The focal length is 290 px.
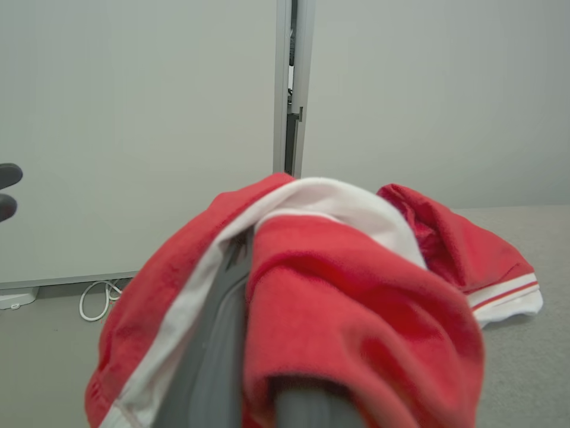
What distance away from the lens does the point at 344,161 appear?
77.3cm

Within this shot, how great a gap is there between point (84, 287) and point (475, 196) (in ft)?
3.984

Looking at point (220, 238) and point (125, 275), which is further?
point (125, 275)

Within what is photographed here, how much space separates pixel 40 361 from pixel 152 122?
1.959 ft

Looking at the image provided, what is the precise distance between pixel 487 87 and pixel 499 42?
4.07 inches

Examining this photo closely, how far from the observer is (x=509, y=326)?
0.287 m

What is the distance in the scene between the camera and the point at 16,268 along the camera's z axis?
688mm

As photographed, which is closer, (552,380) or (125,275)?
(552,380)

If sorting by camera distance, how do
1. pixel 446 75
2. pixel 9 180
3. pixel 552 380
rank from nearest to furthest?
1. pixel 9 180
2. pixel 552 380
3. pixel 446 75

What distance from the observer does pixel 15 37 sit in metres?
0.489

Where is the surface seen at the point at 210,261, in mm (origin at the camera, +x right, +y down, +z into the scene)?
(-22, 14, 83)

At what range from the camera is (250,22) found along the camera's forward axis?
58.3 cm

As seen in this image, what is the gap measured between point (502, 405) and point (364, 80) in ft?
2.131

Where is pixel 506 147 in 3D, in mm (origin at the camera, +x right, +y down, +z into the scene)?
(629, -191, 864)

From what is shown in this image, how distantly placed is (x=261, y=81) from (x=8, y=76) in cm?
51.3

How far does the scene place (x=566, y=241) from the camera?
43.7 centimetres

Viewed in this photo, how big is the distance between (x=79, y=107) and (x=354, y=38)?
61.0cm

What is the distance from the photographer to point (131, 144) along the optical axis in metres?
0.629

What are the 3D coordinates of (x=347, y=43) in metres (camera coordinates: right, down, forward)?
(0.136, -0.374, 0.642)

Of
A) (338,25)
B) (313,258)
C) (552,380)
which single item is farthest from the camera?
(338,25)

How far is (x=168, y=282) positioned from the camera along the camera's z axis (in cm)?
8.5

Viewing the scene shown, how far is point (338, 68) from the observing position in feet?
2.172

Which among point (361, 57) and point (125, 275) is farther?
point (125, 275)
